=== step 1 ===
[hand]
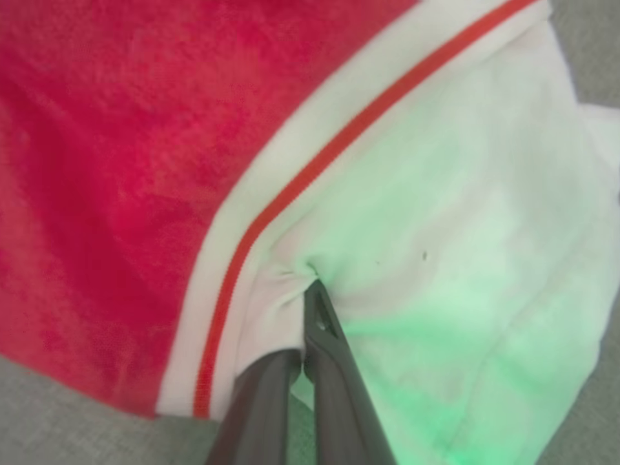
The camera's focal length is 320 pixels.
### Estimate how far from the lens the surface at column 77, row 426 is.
83 mm

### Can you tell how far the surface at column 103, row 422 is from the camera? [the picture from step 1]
84 mm

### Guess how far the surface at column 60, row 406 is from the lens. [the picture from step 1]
82 mm

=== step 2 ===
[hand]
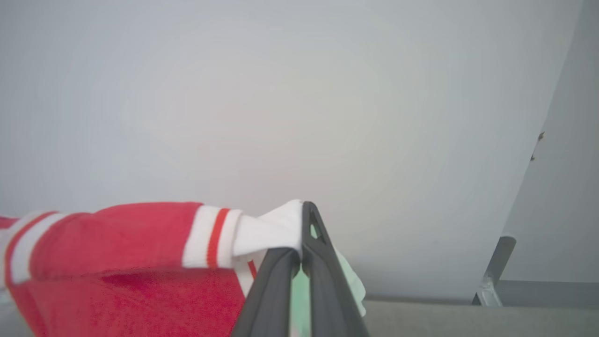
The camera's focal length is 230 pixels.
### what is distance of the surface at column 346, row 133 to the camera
320 mm

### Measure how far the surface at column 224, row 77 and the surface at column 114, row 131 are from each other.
227 mm

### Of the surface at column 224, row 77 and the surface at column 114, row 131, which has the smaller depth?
the surface at column 224, row 77

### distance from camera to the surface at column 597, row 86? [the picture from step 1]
111 mm

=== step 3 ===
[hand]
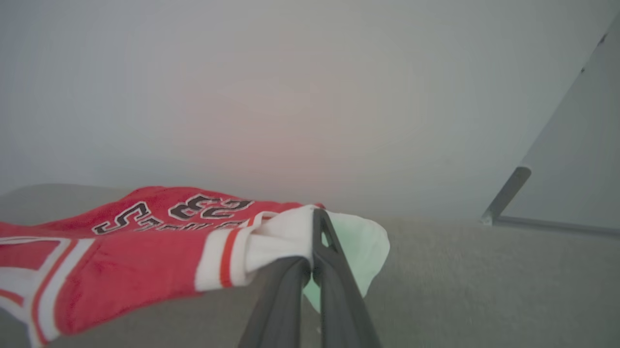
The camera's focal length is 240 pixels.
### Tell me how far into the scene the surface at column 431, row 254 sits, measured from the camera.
257 mm

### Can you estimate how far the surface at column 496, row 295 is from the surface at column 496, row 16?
272 mm

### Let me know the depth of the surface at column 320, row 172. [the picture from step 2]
356 mm

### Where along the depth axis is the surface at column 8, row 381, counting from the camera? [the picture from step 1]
80 mm

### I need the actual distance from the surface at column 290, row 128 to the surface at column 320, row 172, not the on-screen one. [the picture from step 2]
82 mm

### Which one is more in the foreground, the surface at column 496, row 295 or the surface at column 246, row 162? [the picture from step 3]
the surface at column 496, row 295

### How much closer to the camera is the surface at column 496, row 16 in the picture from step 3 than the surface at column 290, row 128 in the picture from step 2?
103 mm

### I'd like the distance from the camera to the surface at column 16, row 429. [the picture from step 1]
80 mm

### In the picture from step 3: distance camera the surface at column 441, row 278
237 mm

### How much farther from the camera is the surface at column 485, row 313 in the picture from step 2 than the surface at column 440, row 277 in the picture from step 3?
38 mm

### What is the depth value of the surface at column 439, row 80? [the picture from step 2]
267 mm

